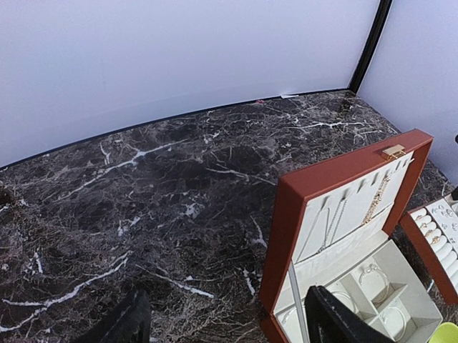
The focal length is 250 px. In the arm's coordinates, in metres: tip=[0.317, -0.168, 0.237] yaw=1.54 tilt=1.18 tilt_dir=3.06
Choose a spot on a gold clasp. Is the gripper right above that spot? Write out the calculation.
Gold clasp: at (393, 153)
Where the gripper would land: (204, 340)
Offset right in the image: about 0.146 m
Offset up in the image: about 0.110 m
Image right, in the arm's axes = (cos(yaw), sin(yaw)) = (cos(1.54), sin(1.54)) = (0.031, 1.000)
Image up, in the arm's axes = (-sin(yaw), cos(yaw)) = (-1.000, 0.031)
Move = offset right * image right + offset up * image up = 0.146 * (0.031, 1.000) + 0.110 * (-1.000, 0.031) = (-0.105, 0.149) m
Goal = tip + move = (0.317, -0.168) + (-0.105, 0.149) = (0.212, -0.019) m
Length of the move = sqrt((-0.105)^2 + 0.149^2) = 0.182 m
Lined up (within 0.02 m)? 0.182 >= 0.02, so no
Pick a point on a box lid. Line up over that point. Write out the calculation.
Box lid: at (313, 193)
Where the gripper would land: (204, 340)
Offset right in the image: about 0.057 m
Offset up in the image: about 0.070 m
Image right, in the arm's axes = (cos(yaw), sin(yaw)) = (cos(1.54), sin(1.54)) = (0.031, 1.000)
Image up, in the arm's axes = (-sin(yaw), cos(yaw)) = (-1.000, 0.031)
Move = offset right * image right + offset up * image up = 0.057 * (0.031, 1.000) + 0.070 * (-1.000, 0.031) = (-0.068, 0.059) m
Goal = tip + move = (0.317, -0.168) + (-0.068, 0.059) = (0.249, -0.109) m
Length of the move = sqrt((-0.068)^2 + 0.059^2) = 0.090 m
Lined up already (within 0.02 m)? 0.090 >= 0.02, so no
